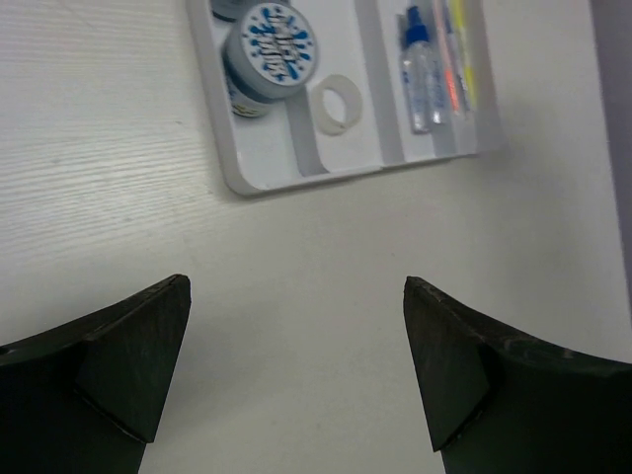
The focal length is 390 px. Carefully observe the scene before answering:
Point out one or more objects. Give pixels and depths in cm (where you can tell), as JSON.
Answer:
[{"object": "ring", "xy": [338, 106]}, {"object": "bottle", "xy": [419, 74], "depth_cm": 41.3}]

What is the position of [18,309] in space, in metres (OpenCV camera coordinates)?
(-0.194, 0.046, 0.256)

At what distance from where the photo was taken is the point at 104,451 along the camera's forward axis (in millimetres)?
89

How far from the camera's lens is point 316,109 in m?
0.36

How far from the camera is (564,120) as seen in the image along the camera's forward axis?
0.59 metres

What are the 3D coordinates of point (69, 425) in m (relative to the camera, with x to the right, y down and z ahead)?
(-0.047, 0.037, 0.076)

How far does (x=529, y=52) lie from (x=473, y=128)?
0.18m

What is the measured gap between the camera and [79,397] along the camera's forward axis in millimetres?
79

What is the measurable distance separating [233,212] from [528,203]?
42.9cm

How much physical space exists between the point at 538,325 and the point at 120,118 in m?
0.57

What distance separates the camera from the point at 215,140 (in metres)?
0.32

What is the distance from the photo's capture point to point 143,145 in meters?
0.30

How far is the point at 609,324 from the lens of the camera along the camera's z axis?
64.8 centimetres

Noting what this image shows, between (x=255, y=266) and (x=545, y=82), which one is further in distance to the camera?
(x=545, y=82)

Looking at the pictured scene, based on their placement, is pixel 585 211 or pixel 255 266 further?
pixel 585 211

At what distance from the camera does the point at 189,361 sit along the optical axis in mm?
310

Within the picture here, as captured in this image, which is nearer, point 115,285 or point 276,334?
point 115,285
